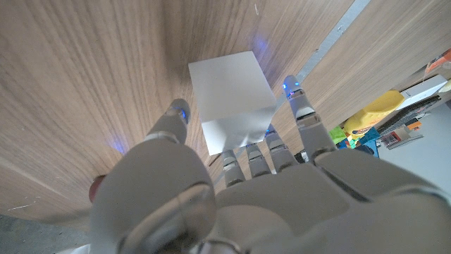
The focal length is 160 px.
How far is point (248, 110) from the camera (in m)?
0.129
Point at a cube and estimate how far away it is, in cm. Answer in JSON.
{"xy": [232, 99], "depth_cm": 13.4}
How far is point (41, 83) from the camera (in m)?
0.131
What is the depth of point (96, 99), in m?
0.157
